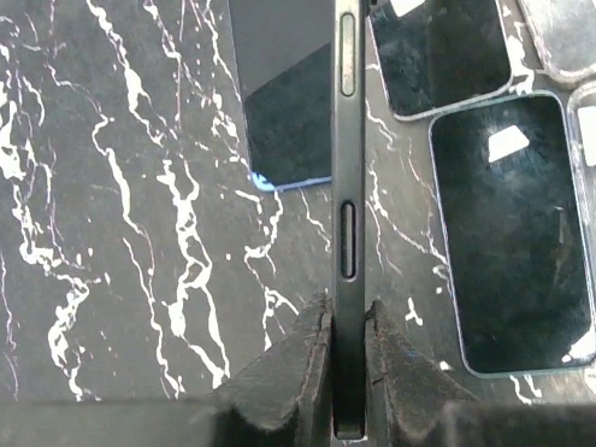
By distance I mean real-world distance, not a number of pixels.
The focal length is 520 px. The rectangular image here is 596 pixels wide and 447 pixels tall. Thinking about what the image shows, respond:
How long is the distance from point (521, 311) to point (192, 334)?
0.209 meters

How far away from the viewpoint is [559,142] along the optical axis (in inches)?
10.30

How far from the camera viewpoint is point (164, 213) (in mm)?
363

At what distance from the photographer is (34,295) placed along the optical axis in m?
0.407

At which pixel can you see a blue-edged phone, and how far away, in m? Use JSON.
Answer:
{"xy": [283, 75], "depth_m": 0.325}

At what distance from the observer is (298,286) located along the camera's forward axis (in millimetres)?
322

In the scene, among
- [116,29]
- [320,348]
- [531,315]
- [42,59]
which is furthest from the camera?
[42,59]

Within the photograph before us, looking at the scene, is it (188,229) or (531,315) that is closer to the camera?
(531,315)

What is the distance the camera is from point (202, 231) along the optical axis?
13.79 inches

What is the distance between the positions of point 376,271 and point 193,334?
13.3cm

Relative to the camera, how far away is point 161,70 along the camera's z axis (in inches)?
14.47

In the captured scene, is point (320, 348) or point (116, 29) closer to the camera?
point (320, 348)

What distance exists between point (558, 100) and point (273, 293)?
197 mm

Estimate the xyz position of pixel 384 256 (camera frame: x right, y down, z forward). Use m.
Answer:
(0.051, 0.019, 0.301)

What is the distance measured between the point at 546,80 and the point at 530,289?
0.370 feet

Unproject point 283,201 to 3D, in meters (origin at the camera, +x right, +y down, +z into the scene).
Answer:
(-0.008, -0.013, 0.328)

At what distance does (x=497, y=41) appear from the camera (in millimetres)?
274

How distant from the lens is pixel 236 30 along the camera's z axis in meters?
0.343

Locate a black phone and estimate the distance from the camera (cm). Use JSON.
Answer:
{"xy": [347, 135], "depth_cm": 11.9}
